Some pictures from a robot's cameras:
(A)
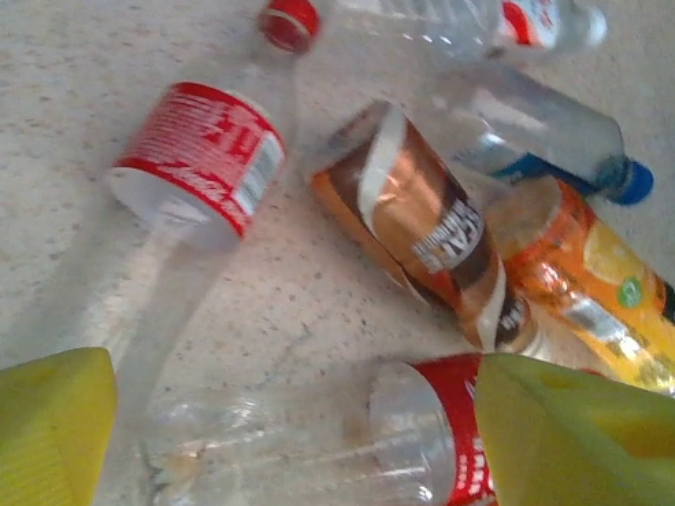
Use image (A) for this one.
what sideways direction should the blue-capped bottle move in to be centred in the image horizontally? left
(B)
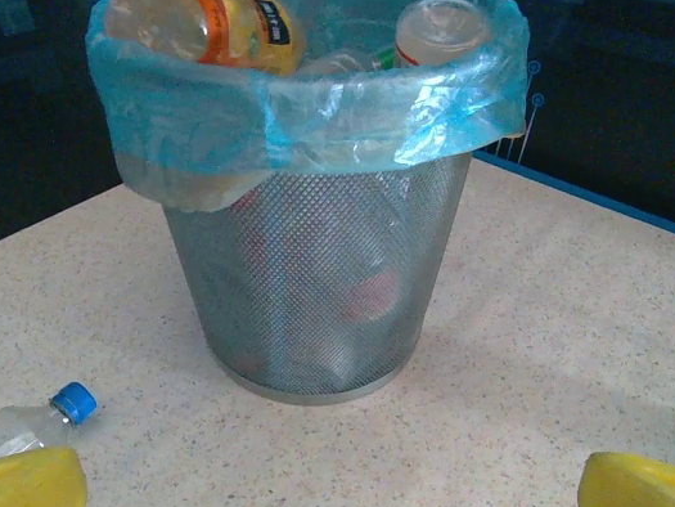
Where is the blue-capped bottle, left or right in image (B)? left
